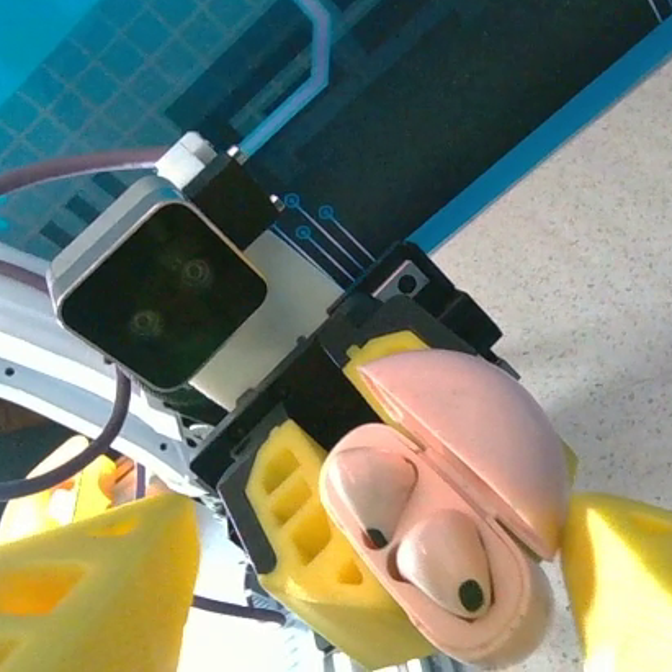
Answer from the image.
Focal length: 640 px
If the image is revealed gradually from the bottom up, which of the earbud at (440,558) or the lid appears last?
the lid
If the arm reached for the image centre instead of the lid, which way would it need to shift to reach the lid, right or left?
right
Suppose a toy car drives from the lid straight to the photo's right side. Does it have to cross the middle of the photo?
no
